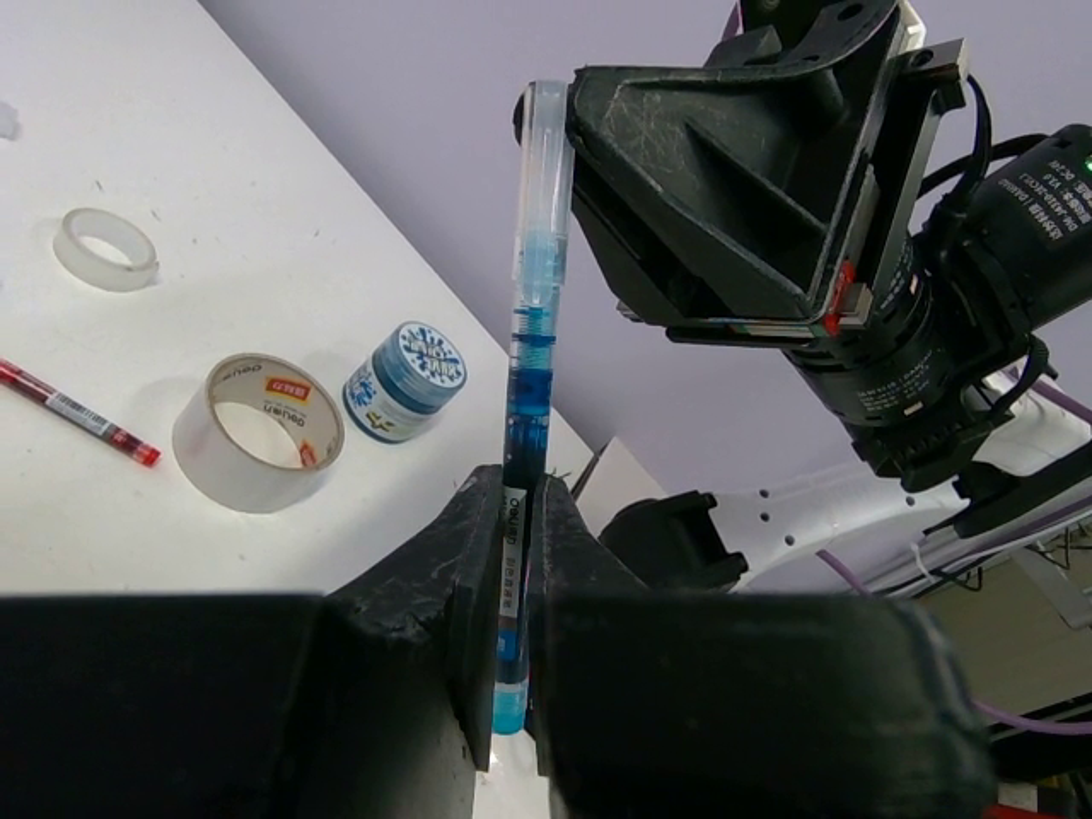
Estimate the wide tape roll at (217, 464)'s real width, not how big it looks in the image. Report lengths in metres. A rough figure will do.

About 0.08 metres.

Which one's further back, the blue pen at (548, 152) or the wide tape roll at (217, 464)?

The wide tape roll.

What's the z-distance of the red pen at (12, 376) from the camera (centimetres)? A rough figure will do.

About 33 centimetres.

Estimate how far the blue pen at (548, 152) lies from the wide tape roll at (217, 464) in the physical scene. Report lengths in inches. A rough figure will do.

About 12 inches.

